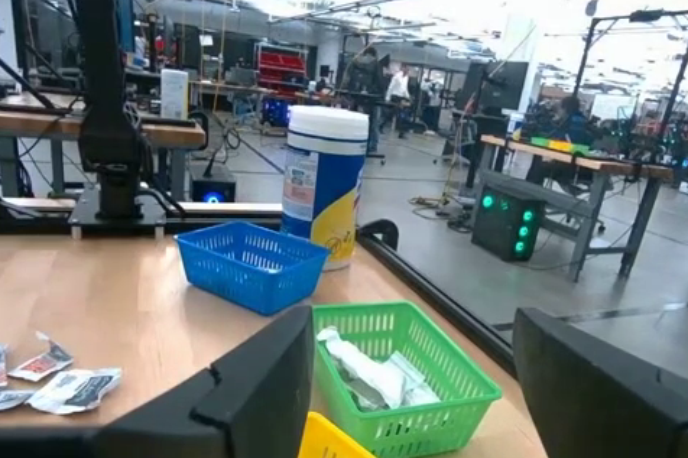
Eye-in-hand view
Projected onto the approach axis, the distance from the fingertips to the green bin at (402, 434) comes to 174 mm.
Lining the jaws up with the small packet at (75, 392) requires a translation of 234 mm left and 169 mm down.
The small packet at (75, 392) is at a depth of 360 mm.
